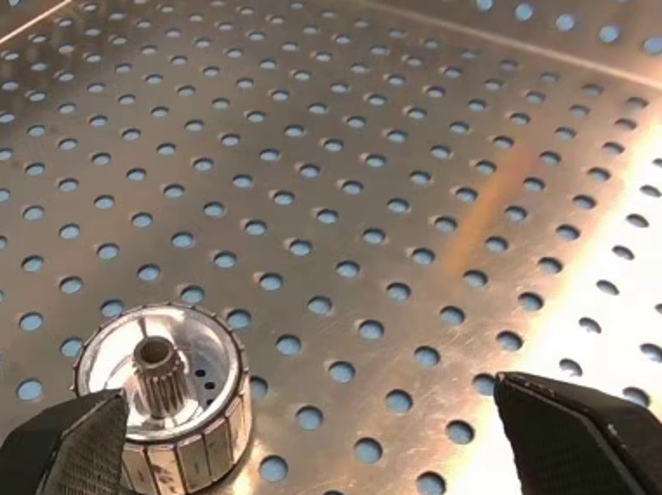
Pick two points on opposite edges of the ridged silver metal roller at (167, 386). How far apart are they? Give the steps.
Real size ≈ 4.4 cm
Edge pixels: (128, 311), (216, 480)
Size in the image = √((216 − 128)² + (480 − 311)²) = 191 px
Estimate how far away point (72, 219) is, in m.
0.222
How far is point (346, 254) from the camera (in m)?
0.210
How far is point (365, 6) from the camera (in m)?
0.305
